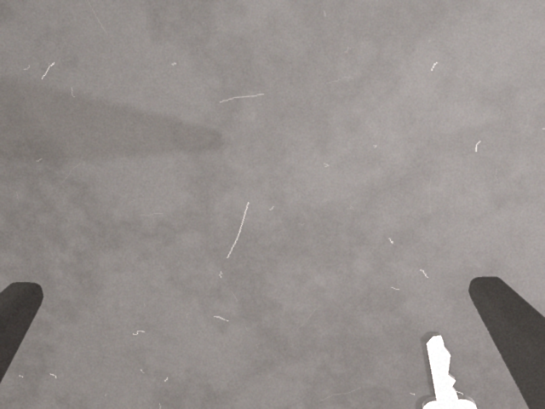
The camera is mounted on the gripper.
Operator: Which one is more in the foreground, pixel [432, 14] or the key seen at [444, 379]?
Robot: pixel [432, 14]
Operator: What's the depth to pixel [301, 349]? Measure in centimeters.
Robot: ~21.7 centimeters
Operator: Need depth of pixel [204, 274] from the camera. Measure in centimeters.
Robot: ~21.2 centimeters
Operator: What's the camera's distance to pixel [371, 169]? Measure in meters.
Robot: ~0.182 meters
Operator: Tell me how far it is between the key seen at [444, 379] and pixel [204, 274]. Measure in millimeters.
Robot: ~110 millimeters
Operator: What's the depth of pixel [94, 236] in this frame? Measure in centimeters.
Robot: ~21.6 centimeters
